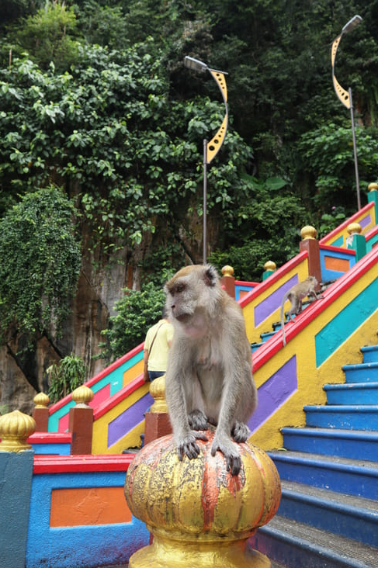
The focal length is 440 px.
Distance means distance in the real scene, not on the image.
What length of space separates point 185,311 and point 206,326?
0.15 metres

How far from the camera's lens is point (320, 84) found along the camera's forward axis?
15596 millimetres

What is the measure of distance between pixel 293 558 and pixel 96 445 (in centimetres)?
311

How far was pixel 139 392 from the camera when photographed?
554 centimetres

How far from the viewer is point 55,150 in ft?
37.8

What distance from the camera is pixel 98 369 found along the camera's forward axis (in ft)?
36.7

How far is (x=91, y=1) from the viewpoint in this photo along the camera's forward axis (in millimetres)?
16791

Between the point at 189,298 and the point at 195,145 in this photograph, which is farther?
the point at 195,145

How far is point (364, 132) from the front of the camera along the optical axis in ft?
45.4

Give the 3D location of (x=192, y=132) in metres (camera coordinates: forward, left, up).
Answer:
(12.56, -0.11, 4.38)

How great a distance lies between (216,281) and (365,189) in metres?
12.2

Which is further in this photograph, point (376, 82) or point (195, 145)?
point (376, 82)

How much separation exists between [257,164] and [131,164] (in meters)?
5.24

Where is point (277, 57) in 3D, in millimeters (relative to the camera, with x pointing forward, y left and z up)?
(14792, -3020, 7719)

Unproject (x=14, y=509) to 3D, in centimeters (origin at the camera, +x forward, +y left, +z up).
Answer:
(298, 118, -152)

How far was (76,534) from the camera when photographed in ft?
10.3

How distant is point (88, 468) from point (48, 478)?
28 cm

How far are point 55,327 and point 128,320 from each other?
105 inches

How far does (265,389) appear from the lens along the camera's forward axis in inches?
170

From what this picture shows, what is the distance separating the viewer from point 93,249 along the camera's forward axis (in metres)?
11.9

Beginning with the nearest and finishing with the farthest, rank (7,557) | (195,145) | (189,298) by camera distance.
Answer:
(189,298), (7,557), (195,145)

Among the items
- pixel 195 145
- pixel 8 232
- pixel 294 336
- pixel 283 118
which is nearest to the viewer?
pixel 294 336

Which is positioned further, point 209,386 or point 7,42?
point 7,42
